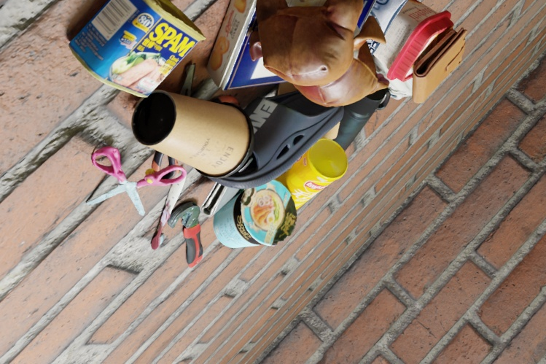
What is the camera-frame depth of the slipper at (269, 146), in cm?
90.8
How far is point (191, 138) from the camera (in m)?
0.711
